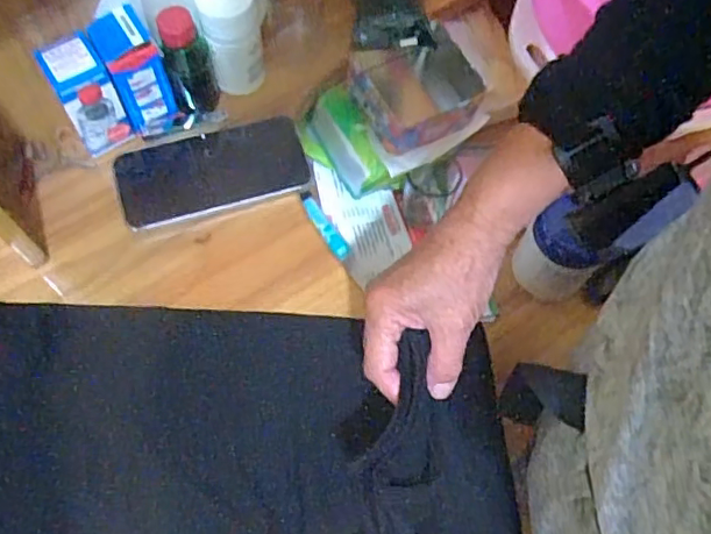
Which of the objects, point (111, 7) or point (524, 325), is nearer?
point (111, 7)

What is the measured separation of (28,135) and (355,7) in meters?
0.33

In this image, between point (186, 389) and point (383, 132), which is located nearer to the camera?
point (186, 389)

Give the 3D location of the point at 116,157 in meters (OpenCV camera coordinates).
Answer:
(-0.207, -0.095, 0.564)

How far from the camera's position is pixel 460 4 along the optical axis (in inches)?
26.60

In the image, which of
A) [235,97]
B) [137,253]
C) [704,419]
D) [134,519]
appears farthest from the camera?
[235,97]

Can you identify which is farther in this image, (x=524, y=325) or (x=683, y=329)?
(x=524, y=325)

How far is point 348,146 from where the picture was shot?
2.013 ft

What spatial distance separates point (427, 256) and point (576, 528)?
0.17 meters

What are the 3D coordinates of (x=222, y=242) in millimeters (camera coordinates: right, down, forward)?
(-112, -20, 548)

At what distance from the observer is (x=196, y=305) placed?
52.1 centimetres

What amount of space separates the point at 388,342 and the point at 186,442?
188 mm

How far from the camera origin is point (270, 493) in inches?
18.73

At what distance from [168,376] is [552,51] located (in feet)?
1.50

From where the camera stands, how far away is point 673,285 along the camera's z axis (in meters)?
0.28

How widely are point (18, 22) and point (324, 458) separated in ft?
1.29

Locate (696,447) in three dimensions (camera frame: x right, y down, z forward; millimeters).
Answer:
(126, 67, 245)

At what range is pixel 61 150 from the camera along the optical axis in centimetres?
57.0

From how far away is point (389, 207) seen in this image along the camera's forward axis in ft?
2.22

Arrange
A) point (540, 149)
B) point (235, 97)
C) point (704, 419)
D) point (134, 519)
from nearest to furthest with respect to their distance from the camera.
point (704, 419)
point (540, 149)
point (134, 519)
point (235, 97)

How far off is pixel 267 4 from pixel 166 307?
0.925ft

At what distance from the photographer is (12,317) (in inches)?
19.88

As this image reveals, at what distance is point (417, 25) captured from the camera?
580mm
